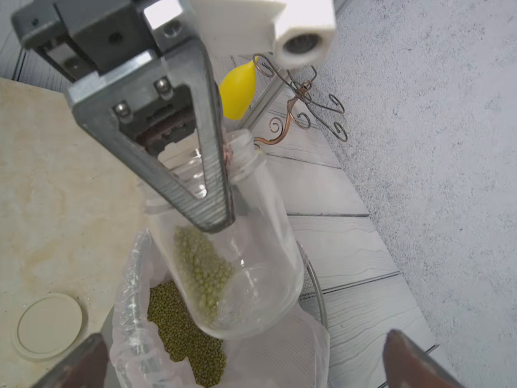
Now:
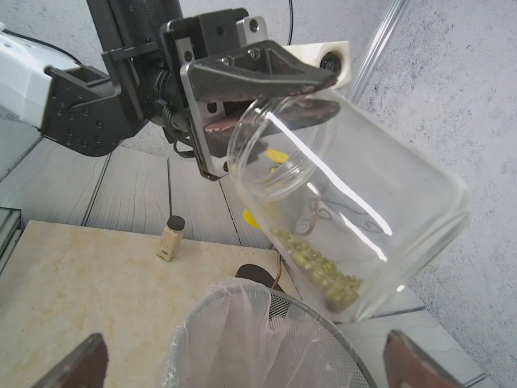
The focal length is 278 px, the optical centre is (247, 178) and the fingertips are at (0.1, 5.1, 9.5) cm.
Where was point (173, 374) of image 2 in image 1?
[136, 282]
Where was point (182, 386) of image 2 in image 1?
[144, 290]
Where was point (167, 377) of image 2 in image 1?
[129, 284]
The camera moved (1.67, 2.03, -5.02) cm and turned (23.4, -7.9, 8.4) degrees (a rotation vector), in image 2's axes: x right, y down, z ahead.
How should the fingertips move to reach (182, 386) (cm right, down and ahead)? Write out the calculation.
In image 1: (144, 290)
Lens distortion: small
Without the rotation = (144, 290) rotated by (-23.4, 7.9, -8.4) degrees = (192, 466)
Parallax in y = 466 - 386 = 80 px
Pixels from centre = 466 - 178 = 288 px
Depth = (focal length × move down - pixels from centre × move ahead) / parallax = (278 × 2.03 - 288 × (-5.02)) / 80 = (564.34 - (-1445.76)) / 80 = 2010.1 / 80 = 25.1 cm
Right of the camera ≈ -5.8 cm
Down from the camera ≈ 17.5 cm
Offset = (right, down, depth) - fingertips = (-5.8, 17.5, 25.1) - (0.1, 5.1, 9.5) = (-5.9, 12.4, 15.6) cm
Is that point where the fingertips would close? no
